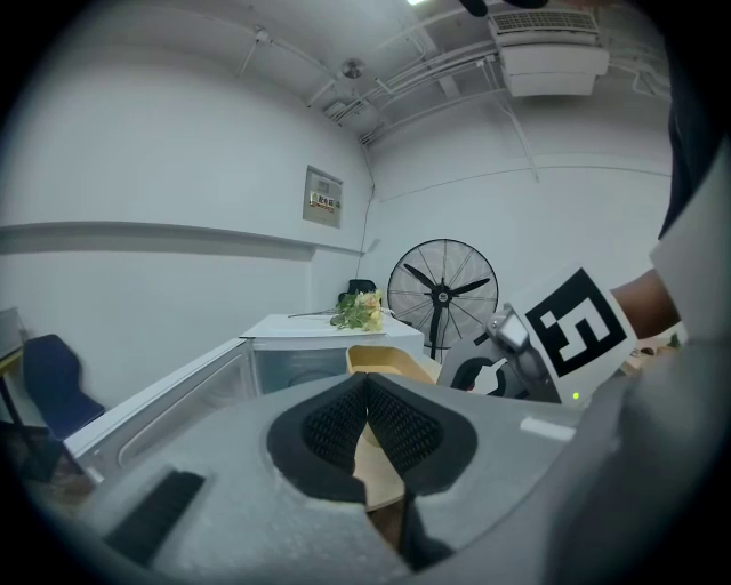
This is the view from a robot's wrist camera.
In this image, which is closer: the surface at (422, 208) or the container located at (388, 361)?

Checking the surface at (422, 208) against the container located at (388, 361), the one with less depth is the container located at (388, 361).

